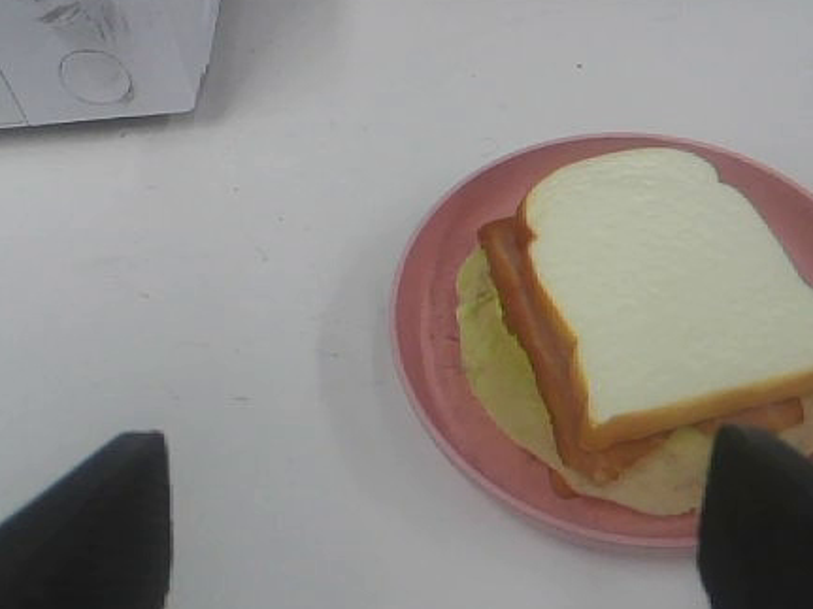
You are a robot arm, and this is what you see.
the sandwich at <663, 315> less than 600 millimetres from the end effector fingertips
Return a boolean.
True
